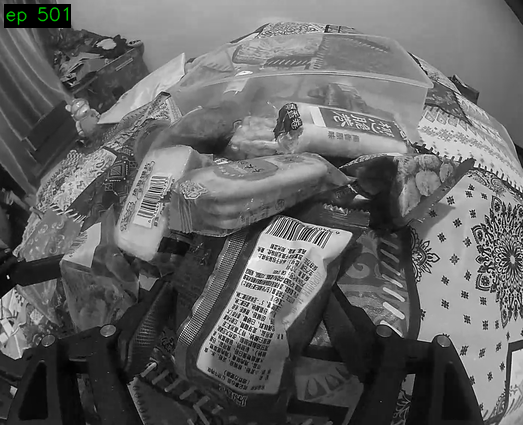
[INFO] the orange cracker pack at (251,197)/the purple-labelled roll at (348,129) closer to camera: the orange cracker pack
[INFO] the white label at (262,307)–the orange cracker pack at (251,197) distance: 5 cm
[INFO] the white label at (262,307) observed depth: 8 cm
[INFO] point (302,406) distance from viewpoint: 7 cm
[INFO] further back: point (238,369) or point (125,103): point (125,103)
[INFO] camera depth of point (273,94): 21 cm
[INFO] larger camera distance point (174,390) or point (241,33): point (241,33)
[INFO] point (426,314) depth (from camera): 9 cm
